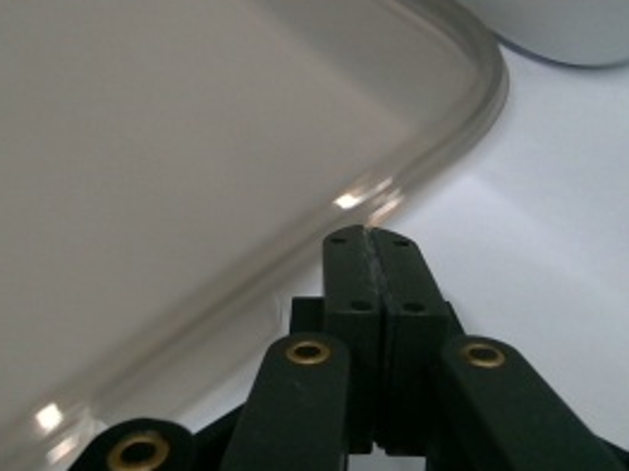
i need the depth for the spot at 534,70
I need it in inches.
About 5.9 inches

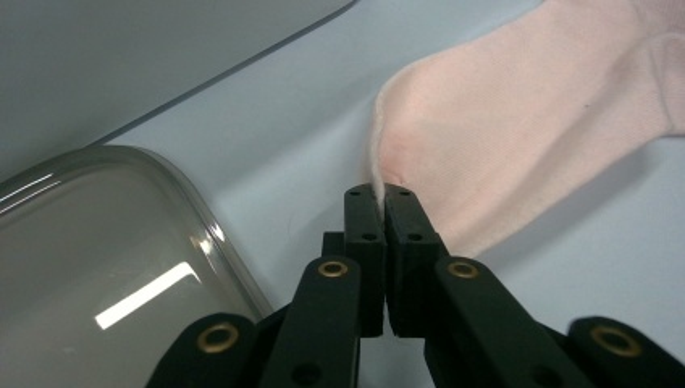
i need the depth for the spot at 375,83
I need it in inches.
About 5.5 inches

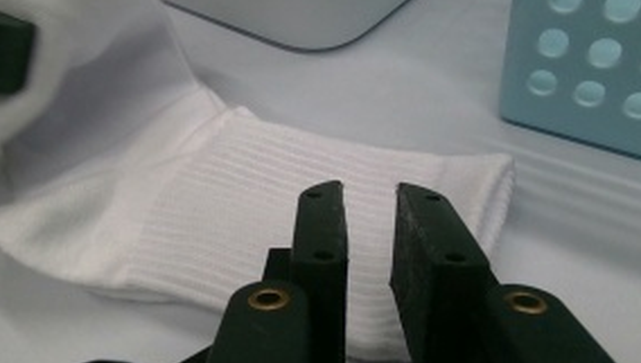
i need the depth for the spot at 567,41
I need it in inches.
About 5.9 inches

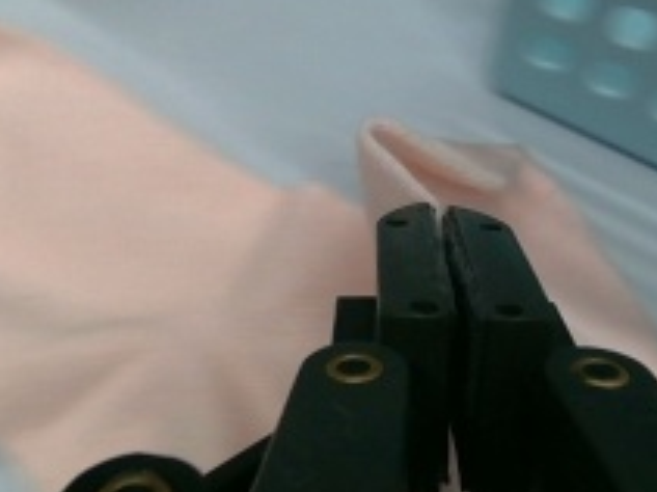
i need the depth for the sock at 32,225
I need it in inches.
About 6.2 inches

